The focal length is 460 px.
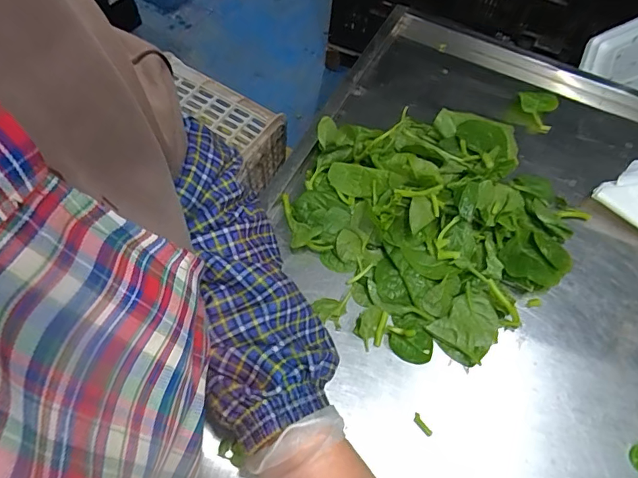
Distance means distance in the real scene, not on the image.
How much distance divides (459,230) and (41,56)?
43.5 cm

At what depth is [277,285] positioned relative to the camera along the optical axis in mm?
331

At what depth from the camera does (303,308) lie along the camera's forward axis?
344mm

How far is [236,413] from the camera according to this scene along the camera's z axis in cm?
31.4

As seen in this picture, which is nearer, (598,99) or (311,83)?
(598,99)

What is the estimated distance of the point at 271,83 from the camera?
189.2 cm

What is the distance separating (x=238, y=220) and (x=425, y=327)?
24.4 cm

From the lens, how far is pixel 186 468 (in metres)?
0.27

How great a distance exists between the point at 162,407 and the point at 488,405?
353 mm

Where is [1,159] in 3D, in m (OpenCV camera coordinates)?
(-0.104, -0.026, 0.152)

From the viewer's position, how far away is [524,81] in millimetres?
724

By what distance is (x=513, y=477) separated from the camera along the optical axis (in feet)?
1.41

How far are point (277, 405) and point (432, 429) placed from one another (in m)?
0.21

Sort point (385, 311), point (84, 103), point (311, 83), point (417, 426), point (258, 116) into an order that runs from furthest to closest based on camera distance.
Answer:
point (311, 83) → point (258, 116) → point (385, 311) → point (417, 426) → point (84, 103)

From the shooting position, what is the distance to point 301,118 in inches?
68.01

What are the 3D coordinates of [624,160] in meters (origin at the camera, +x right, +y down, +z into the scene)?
(0.411, -0.106, 0.626)

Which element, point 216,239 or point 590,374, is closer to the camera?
point 216,239

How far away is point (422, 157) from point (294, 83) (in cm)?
144.6

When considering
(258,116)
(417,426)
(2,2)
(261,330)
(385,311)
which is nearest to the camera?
(2,2)

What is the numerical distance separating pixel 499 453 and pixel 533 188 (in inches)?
12.90

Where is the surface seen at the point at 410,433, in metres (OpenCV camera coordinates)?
(0.087, 0.185, 0.441)

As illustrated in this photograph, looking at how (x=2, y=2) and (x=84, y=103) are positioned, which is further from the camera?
(x=84, y=103)

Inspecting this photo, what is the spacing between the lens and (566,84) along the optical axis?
0.71 meters
